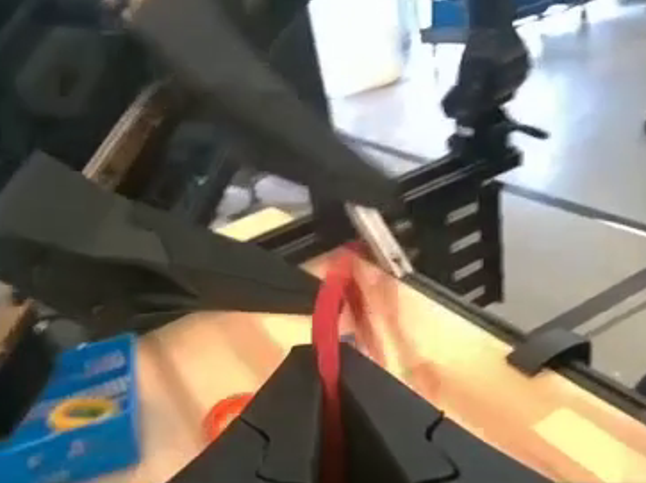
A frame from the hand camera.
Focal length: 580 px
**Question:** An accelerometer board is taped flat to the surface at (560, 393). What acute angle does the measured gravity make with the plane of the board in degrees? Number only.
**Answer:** 90

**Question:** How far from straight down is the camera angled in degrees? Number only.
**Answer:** 65

